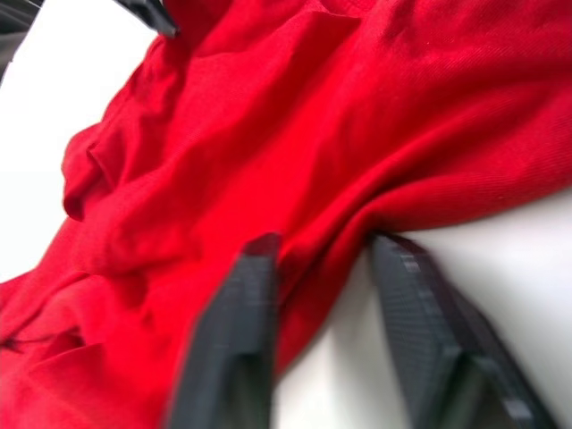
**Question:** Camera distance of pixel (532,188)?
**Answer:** 7.7cm.

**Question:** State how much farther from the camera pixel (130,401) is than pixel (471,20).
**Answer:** 2.9cm.

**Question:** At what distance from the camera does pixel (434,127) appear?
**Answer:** 8.7cm.

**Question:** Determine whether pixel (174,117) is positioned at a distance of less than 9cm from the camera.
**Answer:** No.

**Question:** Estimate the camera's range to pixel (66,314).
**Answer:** 15.3cm.

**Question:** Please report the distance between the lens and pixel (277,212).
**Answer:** 11.2cm.

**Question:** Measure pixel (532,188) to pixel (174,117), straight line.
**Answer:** 13.5cm.

